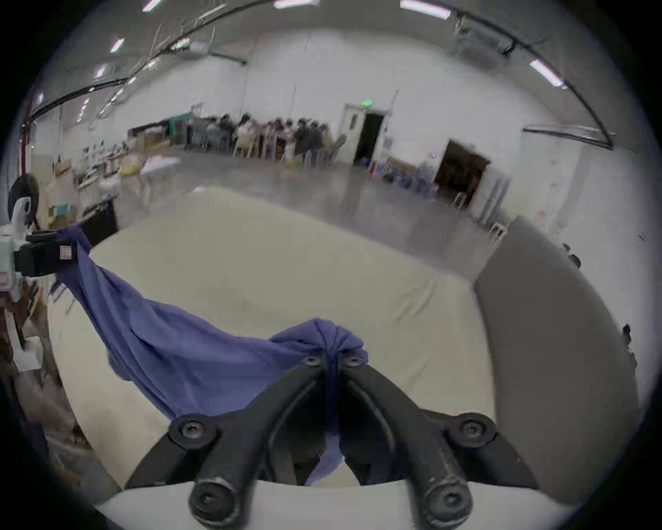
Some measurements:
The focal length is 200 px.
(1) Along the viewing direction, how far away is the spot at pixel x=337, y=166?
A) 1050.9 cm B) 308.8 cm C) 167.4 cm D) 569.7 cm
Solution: D
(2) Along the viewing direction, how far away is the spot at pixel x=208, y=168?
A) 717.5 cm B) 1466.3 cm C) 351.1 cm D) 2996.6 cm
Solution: C
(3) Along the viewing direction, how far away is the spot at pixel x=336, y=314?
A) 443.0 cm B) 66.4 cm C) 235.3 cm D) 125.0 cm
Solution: B
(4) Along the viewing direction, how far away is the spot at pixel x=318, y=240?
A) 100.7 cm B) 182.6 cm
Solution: A
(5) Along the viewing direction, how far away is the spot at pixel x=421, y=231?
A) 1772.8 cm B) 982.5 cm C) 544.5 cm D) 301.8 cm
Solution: D
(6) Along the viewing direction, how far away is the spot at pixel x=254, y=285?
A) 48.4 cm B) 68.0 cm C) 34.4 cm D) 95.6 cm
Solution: B
